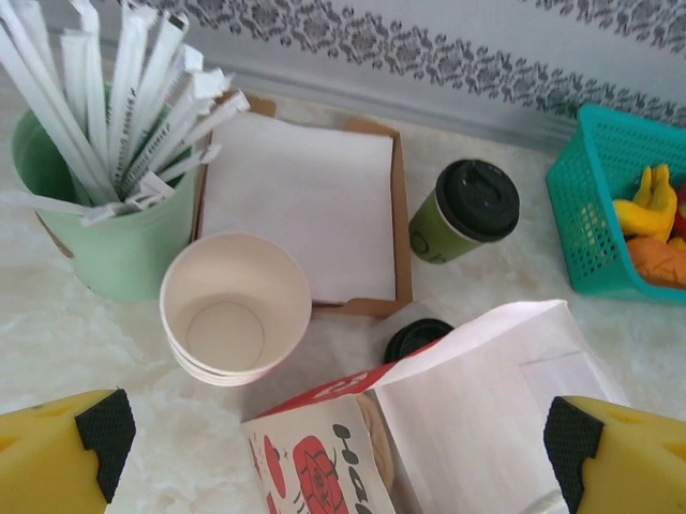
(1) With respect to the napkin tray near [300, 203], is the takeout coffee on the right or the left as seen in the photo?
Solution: right
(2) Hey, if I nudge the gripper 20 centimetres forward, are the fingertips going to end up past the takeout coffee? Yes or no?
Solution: No.
